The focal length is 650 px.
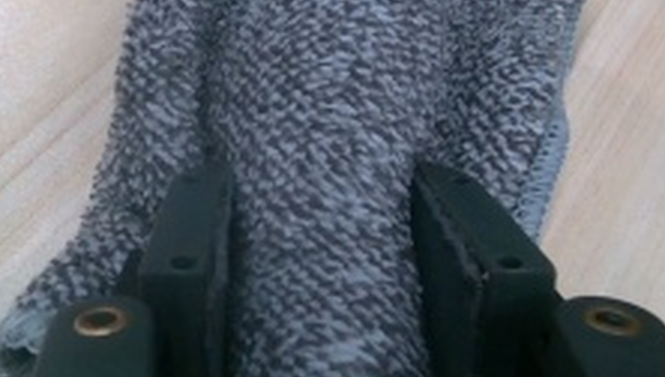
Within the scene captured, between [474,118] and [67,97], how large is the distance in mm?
80

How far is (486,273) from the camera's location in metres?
0.074

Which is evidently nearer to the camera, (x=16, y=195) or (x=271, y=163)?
(x=271, y=163)

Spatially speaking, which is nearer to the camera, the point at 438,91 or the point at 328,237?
the point at 328,237

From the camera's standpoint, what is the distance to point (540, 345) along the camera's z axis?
0.247ft

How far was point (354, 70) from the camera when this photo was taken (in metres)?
0.100

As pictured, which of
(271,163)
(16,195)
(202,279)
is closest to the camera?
(202,279)

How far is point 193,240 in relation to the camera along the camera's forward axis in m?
0.076

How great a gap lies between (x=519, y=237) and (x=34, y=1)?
0.386ft

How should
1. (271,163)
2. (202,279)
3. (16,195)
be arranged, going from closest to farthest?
(202,279) < (271,163) < (16,195)

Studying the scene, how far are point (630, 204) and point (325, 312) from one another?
87mm

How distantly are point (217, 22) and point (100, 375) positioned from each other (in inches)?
2.98

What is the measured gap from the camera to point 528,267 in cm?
7.5

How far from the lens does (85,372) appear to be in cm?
5.9

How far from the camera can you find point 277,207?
3.52 inches

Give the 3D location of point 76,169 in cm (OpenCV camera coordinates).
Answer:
(-4.8, -0.4, 11.8)

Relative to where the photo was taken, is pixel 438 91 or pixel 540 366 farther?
pixel 438 91

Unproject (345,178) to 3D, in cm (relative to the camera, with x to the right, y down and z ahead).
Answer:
(0.2, -0.1, 9.1)

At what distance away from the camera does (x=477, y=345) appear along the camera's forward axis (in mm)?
76

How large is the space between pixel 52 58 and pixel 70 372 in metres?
0.093

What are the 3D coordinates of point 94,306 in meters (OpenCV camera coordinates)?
(-0.026, 0.013, 0.068)

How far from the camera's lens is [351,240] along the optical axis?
8.6 cm

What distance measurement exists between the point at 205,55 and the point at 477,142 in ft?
0.159
